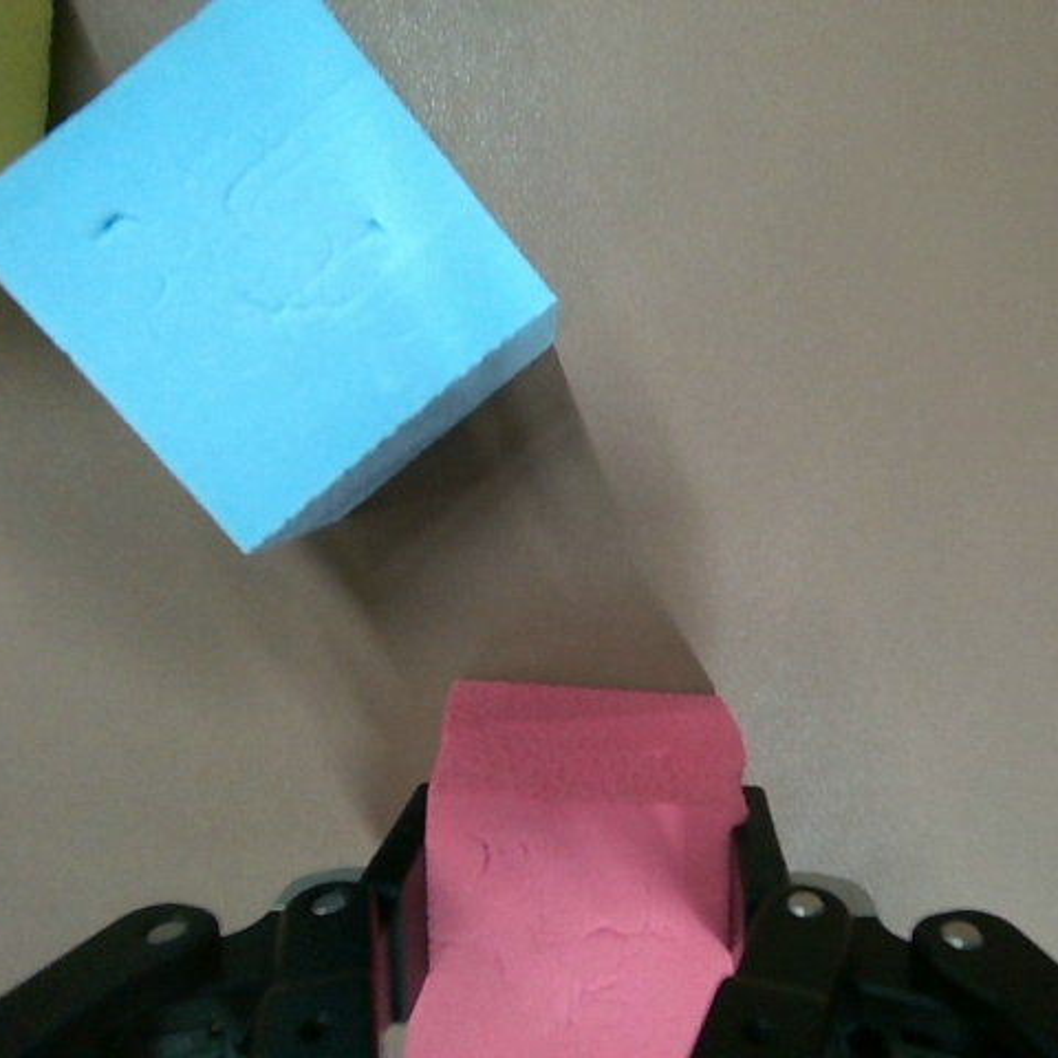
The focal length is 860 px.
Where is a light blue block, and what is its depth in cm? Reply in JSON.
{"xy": [250, 247], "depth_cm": 12.0}
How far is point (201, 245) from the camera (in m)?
0.119
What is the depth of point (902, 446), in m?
0.195
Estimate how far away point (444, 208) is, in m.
0.123
